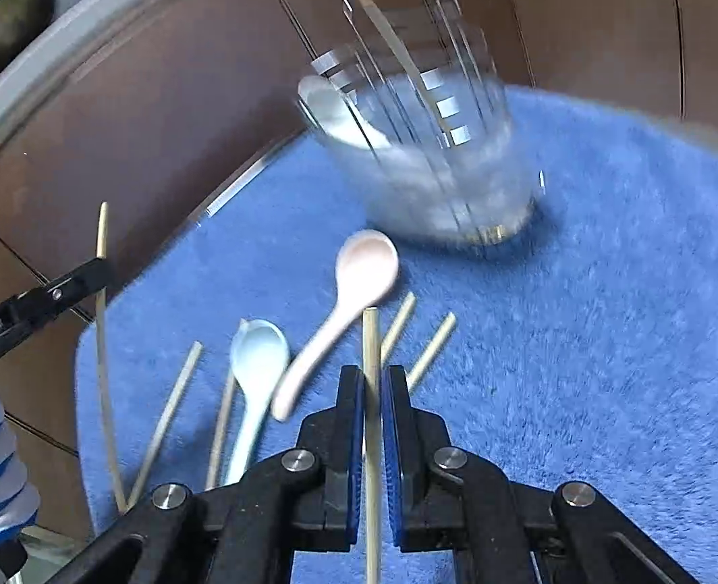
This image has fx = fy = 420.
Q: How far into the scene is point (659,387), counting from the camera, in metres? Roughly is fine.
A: approx. 0.18 m
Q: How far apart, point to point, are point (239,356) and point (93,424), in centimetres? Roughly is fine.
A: approx. 22 cm
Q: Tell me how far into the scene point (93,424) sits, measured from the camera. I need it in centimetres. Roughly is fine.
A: approx. 36 cm
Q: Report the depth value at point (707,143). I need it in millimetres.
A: approx. 680 mm
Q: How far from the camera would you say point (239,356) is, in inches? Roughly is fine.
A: approx. 12 in
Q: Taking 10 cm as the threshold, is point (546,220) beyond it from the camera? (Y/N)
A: Y
